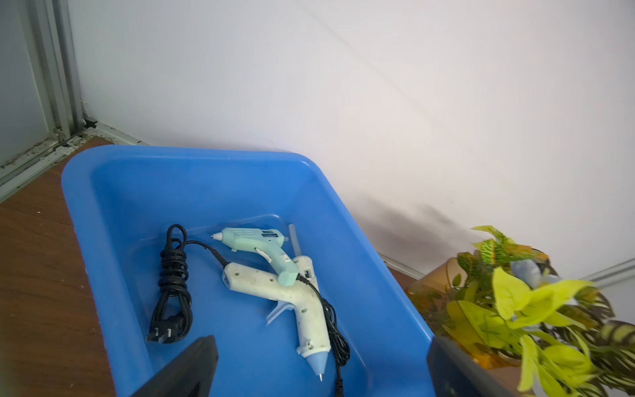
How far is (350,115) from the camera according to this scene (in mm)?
349

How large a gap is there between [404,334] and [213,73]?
440 mm

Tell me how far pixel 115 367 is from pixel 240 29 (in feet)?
1.124

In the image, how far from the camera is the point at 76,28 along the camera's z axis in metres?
0.288

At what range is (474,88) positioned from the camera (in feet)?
1.026

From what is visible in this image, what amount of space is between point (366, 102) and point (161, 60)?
296mm

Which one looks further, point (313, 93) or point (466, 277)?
point (466, 277)

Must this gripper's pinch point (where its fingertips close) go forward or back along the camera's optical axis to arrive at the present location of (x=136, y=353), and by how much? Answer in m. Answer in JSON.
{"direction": "forward", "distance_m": 0.046}

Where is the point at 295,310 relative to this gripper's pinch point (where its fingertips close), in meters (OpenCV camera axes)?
(-0.034, 0.082, 0.234)

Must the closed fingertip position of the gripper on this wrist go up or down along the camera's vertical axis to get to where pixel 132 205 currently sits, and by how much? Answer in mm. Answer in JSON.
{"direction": "up", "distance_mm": 61}

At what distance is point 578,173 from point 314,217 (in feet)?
1.559

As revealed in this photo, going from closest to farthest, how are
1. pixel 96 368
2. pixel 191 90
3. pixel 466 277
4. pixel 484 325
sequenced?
pixel 96 368, pixel 484 325, pixel 191 90, pixel 466 277

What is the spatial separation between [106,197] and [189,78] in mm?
202

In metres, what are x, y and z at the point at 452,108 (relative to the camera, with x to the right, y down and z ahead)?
(0.201, -0.149, 0.333)

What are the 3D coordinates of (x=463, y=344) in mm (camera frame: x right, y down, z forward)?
(212, 175, 323)

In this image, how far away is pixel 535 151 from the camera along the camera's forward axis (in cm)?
37.0

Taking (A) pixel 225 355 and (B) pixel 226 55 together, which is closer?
(A) pixel 225 355

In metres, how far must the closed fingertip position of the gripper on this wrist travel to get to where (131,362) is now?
0.130

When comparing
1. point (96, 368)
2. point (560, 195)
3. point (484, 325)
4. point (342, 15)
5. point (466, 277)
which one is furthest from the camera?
point (560, 195)

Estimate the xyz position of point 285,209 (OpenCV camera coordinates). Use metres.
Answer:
(-0.063, -0.010, 0.435)

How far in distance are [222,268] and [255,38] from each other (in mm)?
297

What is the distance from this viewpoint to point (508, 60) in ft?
0.947

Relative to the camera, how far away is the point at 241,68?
313 millimetres

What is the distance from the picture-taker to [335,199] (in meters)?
0.369

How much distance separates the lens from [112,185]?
220 millimetres

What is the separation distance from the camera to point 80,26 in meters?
0.287

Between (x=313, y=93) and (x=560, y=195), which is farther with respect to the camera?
(x=560, y=195)
